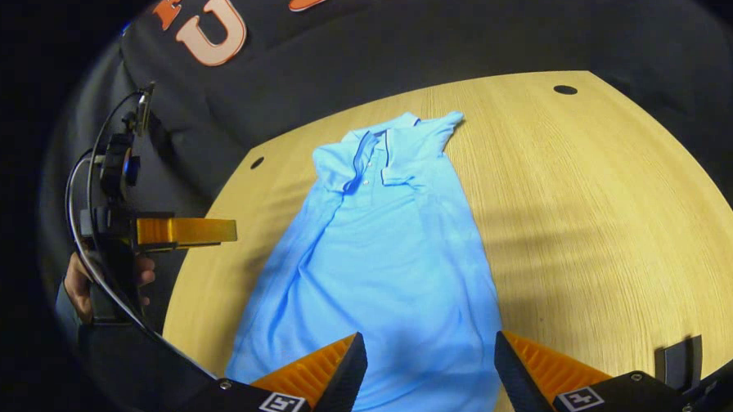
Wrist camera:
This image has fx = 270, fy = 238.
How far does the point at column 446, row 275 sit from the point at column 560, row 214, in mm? 142
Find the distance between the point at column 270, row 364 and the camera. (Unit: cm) 23.7
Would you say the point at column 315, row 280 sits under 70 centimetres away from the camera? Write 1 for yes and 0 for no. 1
